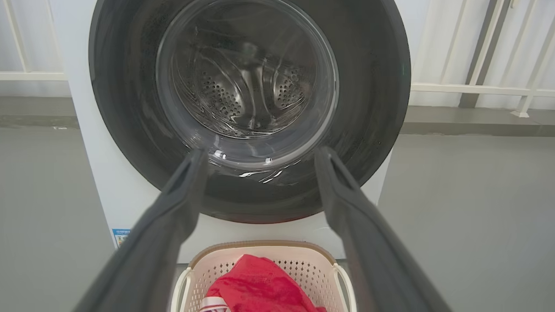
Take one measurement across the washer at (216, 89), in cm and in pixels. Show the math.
True size ≈ 53.6 cm
Endpoints: (71, 89), (408, 89)
Size in pixels = 408 − 71 = 337 px
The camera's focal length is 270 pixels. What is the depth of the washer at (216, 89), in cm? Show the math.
Distance from the camera = focal length × true size / size in pixels = 270 × 53.6 / 337 = 42.9 cm
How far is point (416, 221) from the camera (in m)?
0.822
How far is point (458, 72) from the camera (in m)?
1.558
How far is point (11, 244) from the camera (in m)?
0.677
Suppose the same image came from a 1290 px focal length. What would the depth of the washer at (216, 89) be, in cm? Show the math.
Distance from the camera = focal length × true size / size in pixels = 1290 × 53.6 / 337 = 205.2 cm
